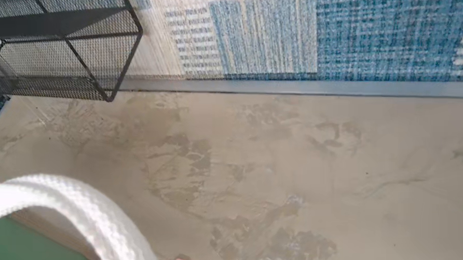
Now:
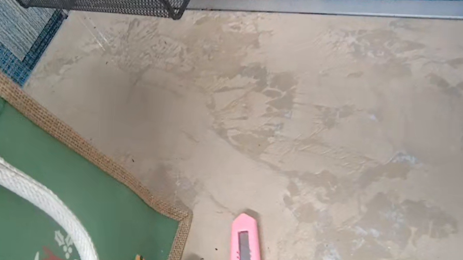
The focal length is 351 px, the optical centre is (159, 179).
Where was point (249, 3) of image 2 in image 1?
[170, 84]
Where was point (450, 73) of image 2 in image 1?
[318, 134]
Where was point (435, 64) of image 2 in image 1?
[308, 128]
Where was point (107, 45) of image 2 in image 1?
[49, 123]
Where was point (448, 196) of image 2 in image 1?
[327, 226]
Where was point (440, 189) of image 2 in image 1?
[322, 220]
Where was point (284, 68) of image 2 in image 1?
[201, 136]
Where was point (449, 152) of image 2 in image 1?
[324, 192]
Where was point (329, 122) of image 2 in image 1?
[238, 176]
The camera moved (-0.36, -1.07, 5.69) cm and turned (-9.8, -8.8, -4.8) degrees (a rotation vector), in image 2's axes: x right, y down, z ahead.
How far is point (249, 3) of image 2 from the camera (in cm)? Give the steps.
In image 1: (170, 84)
Lens distortion: small, but non-square pixels can throw off triangulation
Estimated depth ≈ 46.6 cm
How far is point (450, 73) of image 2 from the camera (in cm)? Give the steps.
In image 1: (318, 134)
Lens distortion: small, but non-square pixels can throw off triangulation
Estimated depth ≈ 31.0 cm
